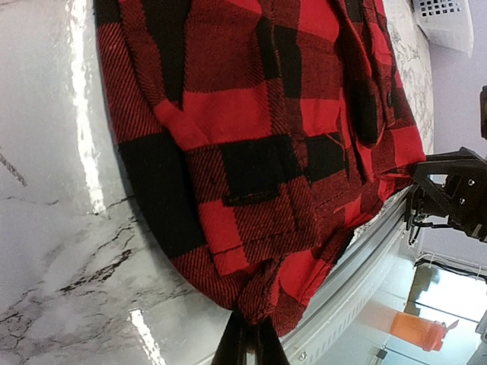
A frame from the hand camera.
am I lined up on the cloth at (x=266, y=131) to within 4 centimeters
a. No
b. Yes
a
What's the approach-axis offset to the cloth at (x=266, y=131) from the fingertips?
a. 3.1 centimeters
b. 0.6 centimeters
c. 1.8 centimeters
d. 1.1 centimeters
a
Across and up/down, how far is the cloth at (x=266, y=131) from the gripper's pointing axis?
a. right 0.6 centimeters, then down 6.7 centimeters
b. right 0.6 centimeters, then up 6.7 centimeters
b
